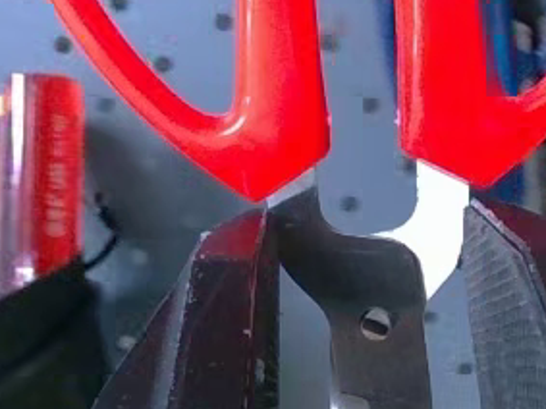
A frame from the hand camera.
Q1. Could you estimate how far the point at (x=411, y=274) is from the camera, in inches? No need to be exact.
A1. Depth: 4 in.

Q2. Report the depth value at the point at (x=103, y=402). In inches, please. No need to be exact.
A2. It's roughly 3 in from the lens.

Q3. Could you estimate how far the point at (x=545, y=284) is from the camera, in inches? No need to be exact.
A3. About 3 in from the camera.

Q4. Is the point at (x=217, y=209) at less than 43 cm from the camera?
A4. Yes

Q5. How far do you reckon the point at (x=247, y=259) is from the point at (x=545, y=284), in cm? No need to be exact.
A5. Estimated: 3 cm.

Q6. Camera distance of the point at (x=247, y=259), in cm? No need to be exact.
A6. 9 cm from the camera.

